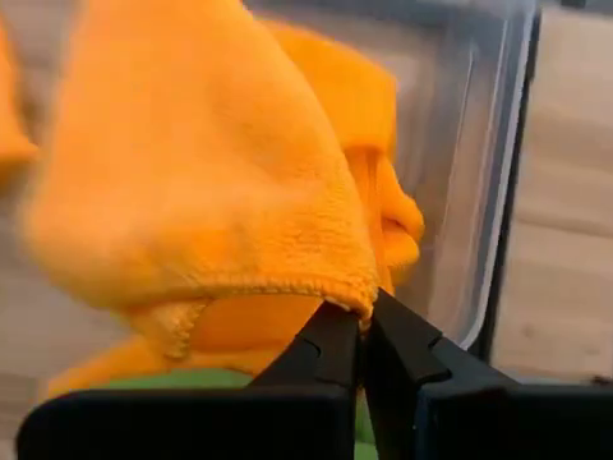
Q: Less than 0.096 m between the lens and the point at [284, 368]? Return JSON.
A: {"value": true}
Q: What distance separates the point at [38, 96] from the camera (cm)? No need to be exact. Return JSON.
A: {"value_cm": 37}
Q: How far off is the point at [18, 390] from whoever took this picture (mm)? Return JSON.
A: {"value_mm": 351}
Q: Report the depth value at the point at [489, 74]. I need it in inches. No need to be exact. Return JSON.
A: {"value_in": 14}
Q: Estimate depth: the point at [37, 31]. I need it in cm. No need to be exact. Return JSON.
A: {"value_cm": 38}
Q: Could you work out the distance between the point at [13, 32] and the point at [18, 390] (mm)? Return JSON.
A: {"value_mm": 311}
